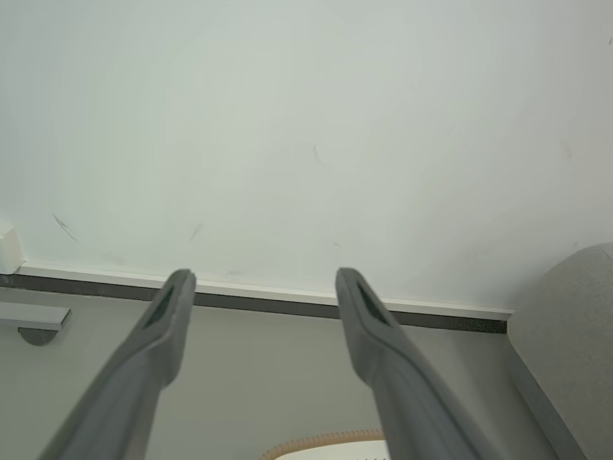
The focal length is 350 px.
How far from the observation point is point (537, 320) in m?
0.65

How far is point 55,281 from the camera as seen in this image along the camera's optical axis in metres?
0.68

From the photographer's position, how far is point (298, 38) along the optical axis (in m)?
0.53

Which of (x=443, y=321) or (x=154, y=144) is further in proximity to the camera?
(x=443, y=321)

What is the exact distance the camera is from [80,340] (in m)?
0.61

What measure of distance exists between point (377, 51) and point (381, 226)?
1.004ft

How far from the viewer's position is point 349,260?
0.74m

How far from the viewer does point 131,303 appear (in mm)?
722

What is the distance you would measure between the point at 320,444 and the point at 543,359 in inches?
17.29

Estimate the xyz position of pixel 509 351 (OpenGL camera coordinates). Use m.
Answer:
(0.391, -0.236, -0.710)

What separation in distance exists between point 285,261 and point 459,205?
347 millimetres

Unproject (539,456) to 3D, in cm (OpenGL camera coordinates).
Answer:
(40.2, -39.2, -61.6)

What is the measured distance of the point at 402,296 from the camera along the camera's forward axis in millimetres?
807

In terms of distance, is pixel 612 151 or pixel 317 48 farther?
pixel 612 151

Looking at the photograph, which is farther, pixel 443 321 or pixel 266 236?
pixel 443 321

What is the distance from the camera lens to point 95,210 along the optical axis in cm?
62.2

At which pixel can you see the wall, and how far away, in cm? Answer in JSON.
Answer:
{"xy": [257, 122], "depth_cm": 57.9}

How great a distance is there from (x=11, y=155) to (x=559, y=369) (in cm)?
99.4
